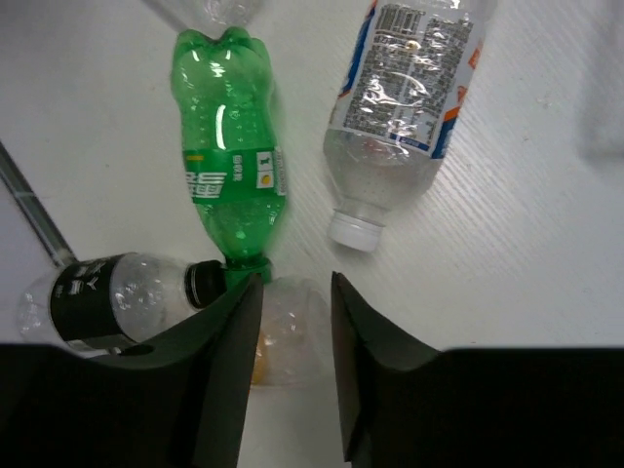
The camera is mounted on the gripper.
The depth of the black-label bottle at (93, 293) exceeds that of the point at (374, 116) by 4.0 centimetres.
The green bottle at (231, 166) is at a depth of 21.8 centimetres.
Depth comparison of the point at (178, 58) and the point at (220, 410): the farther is the point at (178, 58).
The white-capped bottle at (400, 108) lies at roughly 19.1 centimetres from the camera.
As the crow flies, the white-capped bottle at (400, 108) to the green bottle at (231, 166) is 9.7 centimetres.
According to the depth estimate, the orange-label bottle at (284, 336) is 22.0 centimetres from the camera.
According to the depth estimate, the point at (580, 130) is 23.2 centimetres from the camera.
